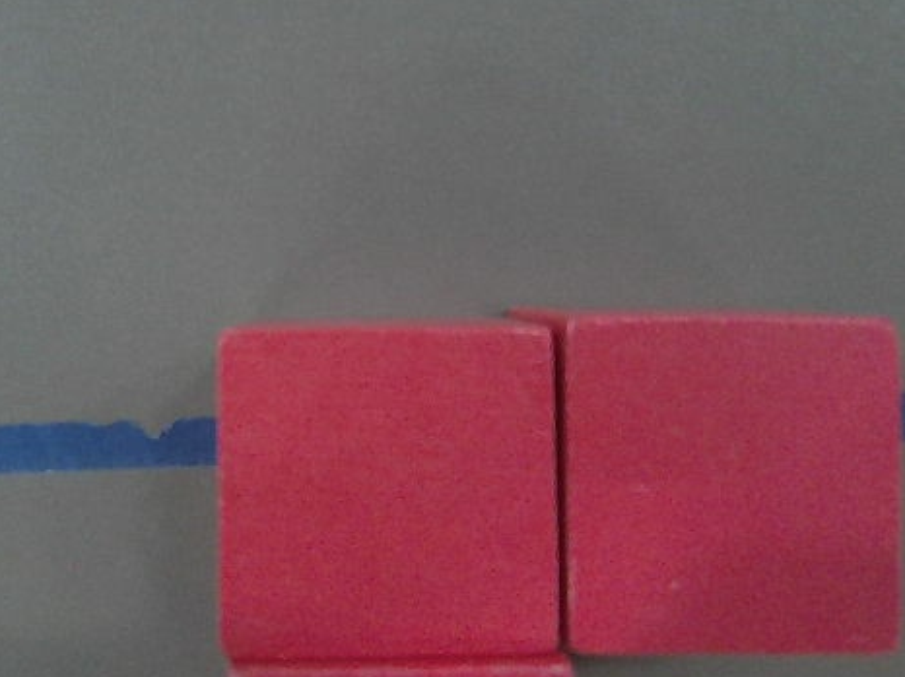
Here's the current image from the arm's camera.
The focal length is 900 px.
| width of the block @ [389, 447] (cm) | 5 |
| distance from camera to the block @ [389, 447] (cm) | 14 |
